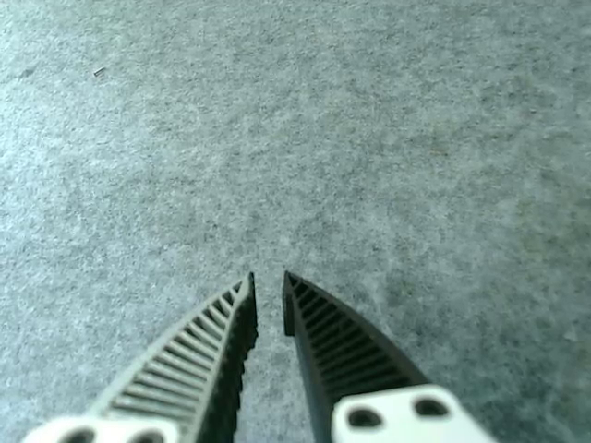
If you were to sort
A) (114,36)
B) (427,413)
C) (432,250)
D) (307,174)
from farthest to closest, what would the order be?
1. (114,36)
2. (307,174)
3. (432,250)
4. (427,413)

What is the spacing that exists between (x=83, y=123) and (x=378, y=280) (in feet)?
0.641

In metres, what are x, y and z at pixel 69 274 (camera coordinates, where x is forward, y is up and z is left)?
(0.202, -0.024, 0.108)

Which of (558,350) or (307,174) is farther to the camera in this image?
(307,174)

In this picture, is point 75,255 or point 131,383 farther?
point 75,255

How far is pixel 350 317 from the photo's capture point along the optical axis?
0.099 meters

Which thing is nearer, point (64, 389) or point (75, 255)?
point (64, 389)

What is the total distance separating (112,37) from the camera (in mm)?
278

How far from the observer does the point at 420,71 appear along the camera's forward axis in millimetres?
209

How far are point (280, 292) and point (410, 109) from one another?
107mm

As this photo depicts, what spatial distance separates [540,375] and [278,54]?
0.650ft

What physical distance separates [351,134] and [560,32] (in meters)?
0.112

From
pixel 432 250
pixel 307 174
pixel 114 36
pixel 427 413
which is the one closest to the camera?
pixel 427 413

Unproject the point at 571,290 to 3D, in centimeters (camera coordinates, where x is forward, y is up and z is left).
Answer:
(15.1, -2.4, -10.0)

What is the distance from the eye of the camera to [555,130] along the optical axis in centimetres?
17.9

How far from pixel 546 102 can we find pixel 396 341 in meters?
0.126

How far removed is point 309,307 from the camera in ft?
0.358

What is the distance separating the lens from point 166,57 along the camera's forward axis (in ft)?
0.842

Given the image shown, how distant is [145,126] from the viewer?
0.771 feet

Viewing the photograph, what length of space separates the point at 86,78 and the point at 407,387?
10.66 inches

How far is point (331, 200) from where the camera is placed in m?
0.189

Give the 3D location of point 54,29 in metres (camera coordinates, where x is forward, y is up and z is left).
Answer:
(0.297, 0.138, 0.170)

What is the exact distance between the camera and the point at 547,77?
19.1 cm
